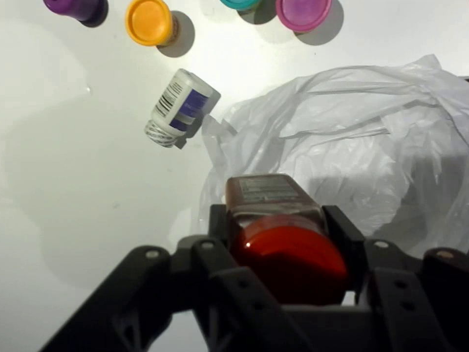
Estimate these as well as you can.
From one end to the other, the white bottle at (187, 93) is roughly 86 mm.
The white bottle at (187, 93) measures 46 mm across.
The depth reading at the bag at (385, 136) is 371 mm.
